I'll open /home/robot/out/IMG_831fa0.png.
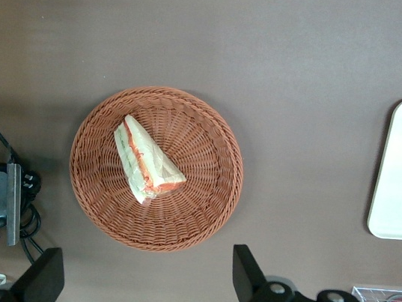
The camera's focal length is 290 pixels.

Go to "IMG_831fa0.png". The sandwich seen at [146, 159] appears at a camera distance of 42.8 centimetres.
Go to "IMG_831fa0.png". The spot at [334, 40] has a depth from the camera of 48.2 centimetres.
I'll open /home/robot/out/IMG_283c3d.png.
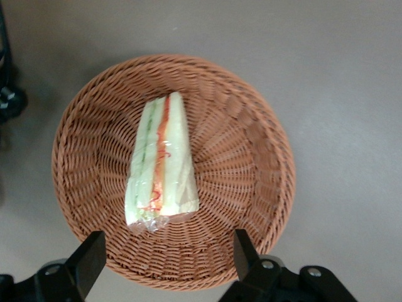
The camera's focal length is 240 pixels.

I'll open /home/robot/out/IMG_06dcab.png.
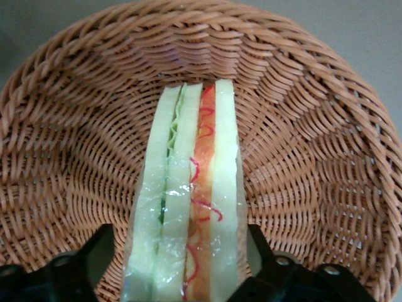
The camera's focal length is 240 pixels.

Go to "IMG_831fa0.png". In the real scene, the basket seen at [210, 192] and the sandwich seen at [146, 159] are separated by 15.9 centimetres, point to point.
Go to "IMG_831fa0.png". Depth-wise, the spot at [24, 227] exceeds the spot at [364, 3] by 8.7 centimetres.
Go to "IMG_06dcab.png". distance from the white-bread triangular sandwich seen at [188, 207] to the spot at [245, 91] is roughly 10.5 centimetres
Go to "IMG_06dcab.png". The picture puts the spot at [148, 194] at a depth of 11.7 centimetres.
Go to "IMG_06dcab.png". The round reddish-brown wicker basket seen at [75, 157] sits 20.3 centimetres from the camera.
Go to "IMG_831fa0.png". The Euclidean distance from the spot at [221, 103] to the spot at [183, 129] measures 8.2 centimetres.
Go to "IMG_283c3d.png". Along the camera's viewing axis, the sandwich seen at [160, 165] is 22.9 centimetres out.
